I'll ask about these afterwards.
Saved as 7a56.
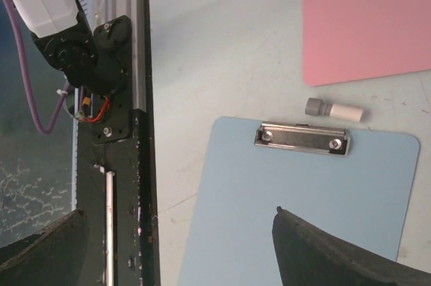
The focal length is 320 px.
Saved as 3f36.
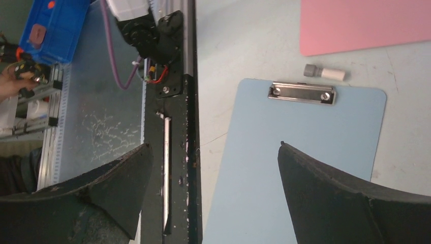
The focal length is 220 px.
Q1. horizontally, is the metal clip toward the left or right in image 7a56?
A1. right

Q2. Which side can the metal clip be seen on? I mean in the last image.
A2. right

